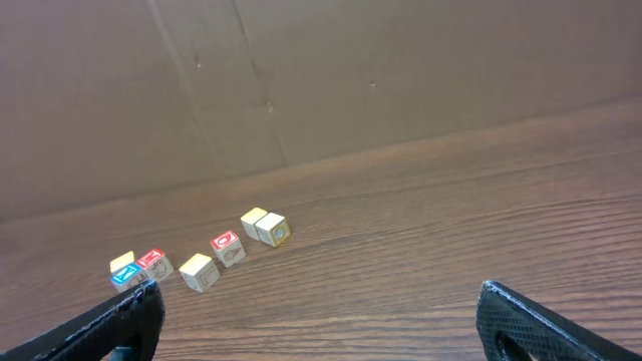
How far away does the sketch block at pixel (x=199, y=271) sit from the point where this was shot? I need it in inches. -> Roughly 15.0 inches.
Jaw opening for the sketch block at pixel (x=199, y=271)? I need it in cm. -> Roughly 3.8 centimetres.
